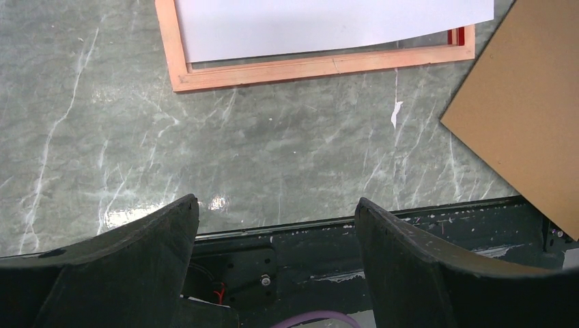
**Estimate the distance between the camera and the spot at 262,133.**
Approx. 31.2 centimeters

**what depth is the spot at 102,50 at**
Approx. 26.3 centimeters

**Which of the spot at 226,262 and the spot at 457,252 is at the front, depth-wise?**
The spot at 457,252

